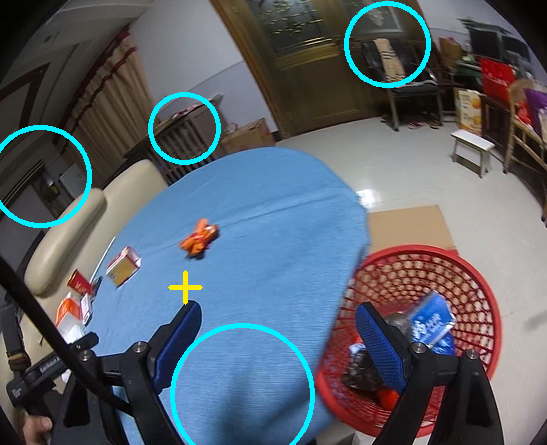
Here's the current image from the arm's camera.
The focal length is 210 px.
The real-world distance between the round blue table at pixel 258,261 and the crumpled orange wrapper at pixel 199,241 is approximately 12.2 cm.
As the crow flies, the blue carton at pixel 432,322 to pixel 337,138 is 213.9 cm.
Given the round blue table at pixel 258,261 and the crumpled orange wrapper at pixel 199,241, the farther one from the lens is the crumpled orange wrapper.
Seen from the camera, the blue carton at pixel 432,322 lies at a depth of 18.9 cm.
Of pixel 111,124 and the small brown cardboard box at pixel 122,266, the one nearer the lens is the small brown cardboard box at pixel 122,266.
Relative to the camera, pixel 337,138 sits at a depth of 202.5 cm.
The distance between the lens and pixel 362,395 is 18.9 cm.
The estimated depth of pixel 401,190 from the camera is 113.0 cm.
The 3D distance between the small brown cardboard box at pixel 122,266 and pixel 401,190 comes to 137.2 cm.
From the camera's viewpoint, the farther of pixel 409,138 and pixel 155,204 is pixel 409,138.
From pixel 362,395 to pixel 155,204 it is 80.6 cm.
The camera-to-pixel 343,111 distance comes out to 222.8 cm.
